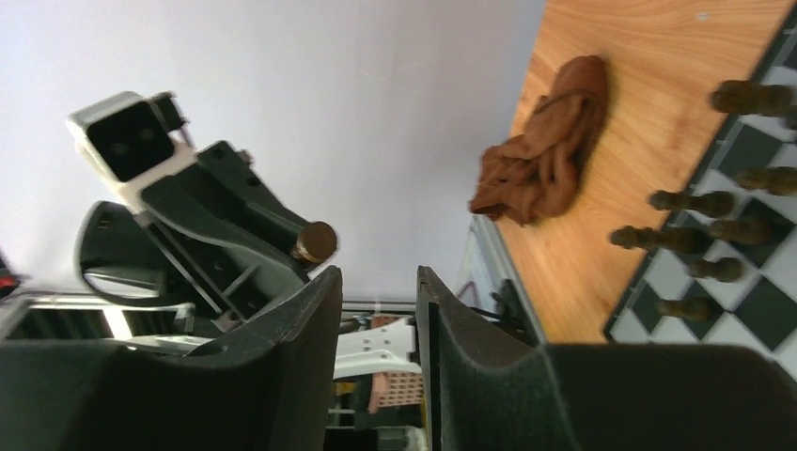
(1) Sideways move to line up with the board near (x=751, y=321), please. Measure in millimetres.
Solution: Right by 207 millimetres
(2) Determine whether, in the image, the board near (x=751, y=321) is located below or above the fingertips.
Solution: Below
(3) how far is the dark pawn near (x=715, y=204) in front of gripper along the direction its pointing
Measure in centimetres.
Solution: 8.3 centimetres
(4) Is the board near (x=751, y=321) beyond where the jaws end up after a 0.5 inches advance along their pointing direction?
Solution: Yes
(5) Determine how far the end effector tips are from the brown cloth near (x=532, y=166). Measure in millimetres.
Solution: 371 millimetres
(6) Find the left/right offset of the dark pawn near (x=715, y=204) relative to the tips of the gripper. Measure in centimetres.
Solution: Right by 19.8 centimetres
